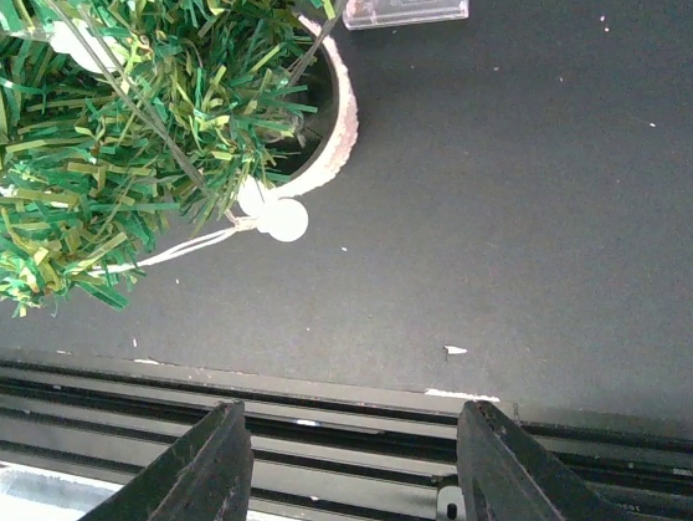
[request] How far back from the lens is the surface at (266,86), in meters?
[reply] 0.114m
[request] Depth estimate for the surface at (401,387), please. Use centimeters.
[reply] 32.3cm
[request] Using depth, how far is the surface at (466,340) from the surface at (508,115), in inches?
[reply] 5.6in
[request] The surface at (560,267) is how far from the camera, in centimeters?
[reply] 29.3cm
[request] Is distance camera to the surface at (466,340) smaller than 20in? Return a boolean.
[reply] true
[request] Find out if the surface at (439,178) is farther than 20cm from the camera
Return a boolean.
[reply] true
